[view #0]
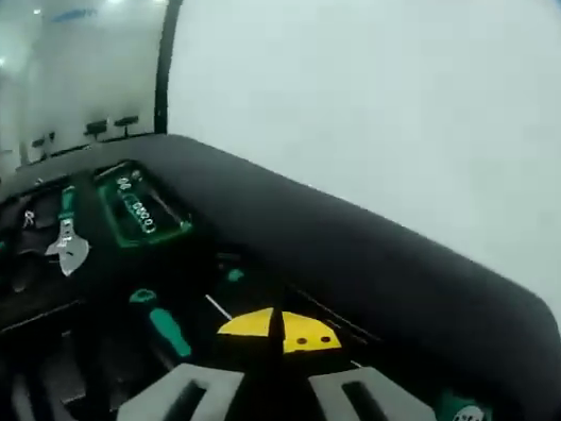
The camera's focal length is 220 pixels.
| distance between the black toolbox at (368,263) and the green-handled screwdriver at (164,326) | 17.9 centimeters |
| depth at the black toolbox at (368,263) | 20.0 centimeters |
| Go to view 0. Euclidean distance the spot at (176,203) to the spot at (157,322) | 14.7 centimeters |
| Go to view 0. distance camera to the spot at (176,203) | 22.3 centimeters |
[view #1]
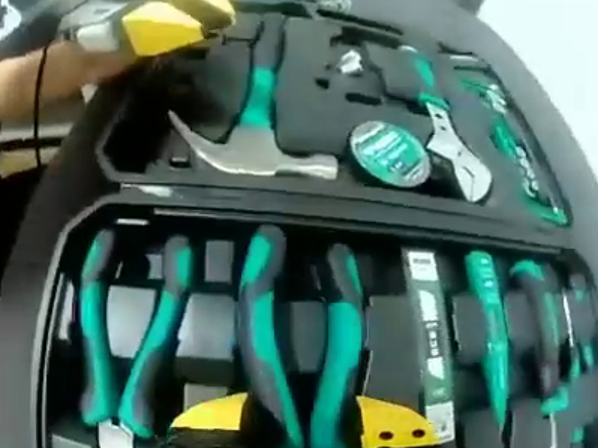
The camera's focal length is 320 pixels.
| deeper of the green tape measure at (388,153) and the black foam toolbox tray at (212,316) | the green tape measure |
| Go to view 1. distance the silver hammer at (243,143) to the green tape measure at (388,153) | 8.8 centimeters |
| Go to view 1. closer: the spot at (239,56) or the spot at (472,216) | the spot at (472,216) |
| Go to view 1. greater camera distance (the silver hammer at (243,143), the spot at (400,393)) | the silver hammer at (243,143) |
